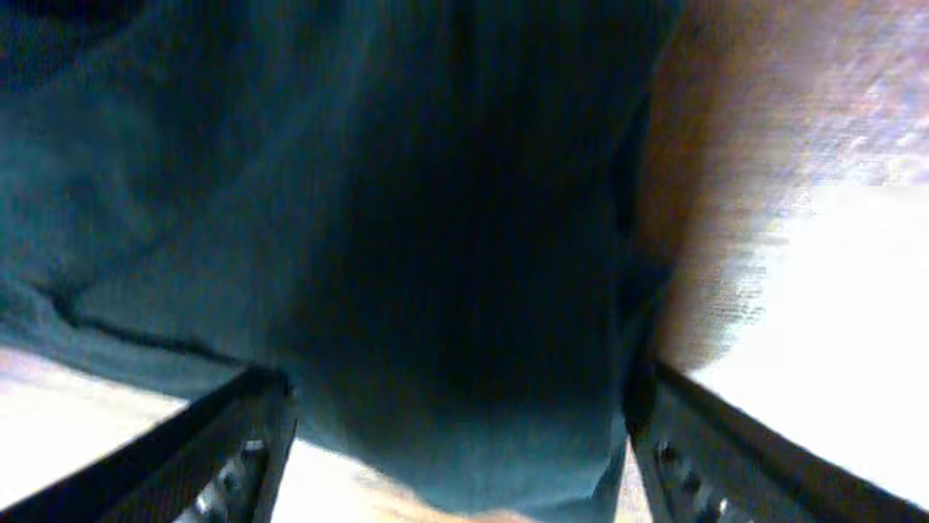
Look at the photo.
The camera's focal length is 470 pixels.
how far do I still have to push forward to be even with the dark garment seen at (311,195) 21 millimetres
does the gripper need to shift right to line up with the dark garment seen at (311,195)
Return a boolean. False
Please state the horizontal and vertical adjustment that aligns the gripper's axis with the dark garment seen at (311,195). 30 millimetres left / 43 millimetres up
